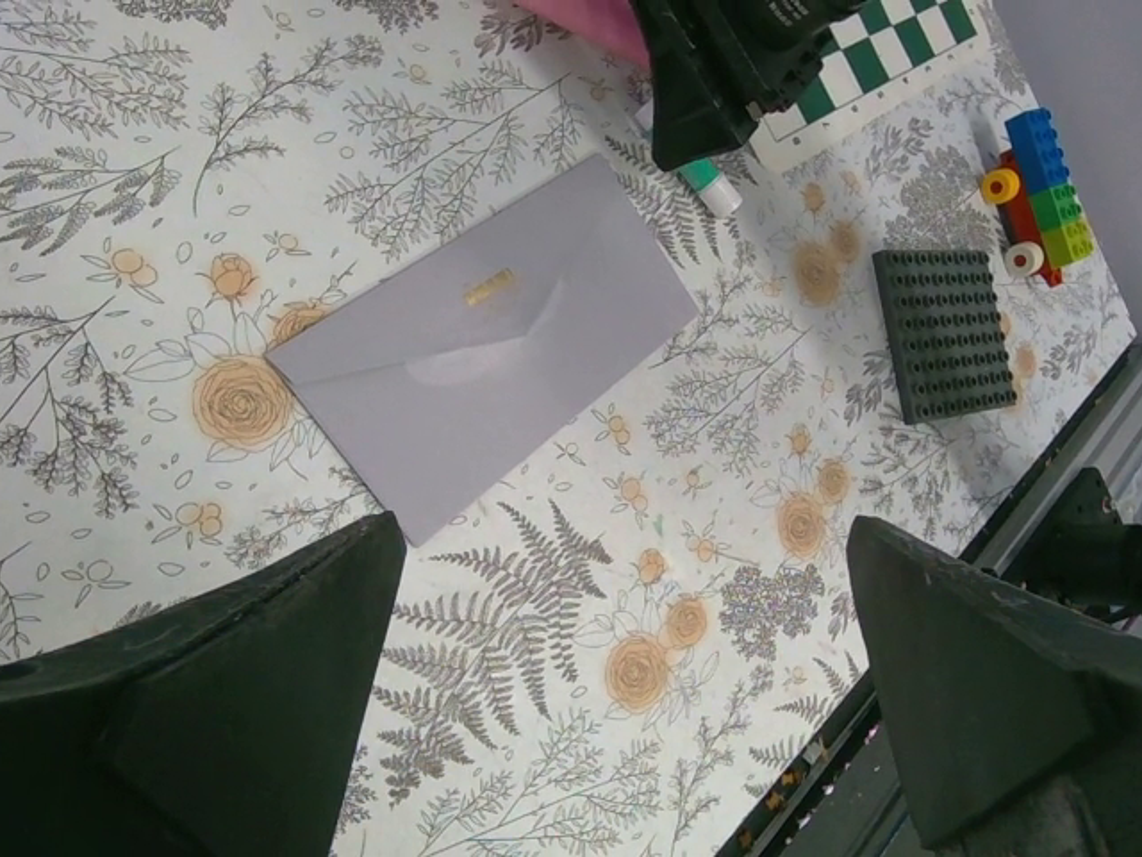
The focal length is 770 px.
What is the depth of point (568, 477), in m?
0.407
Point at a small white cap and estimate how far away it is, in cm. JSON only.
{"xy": [723, 200], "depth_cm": 47.1}
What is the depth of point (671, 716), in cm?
42.2
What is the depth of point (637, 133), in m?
0.460
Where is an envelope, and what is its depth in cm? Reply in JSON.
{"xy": [445, 374], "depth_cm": 37.7}
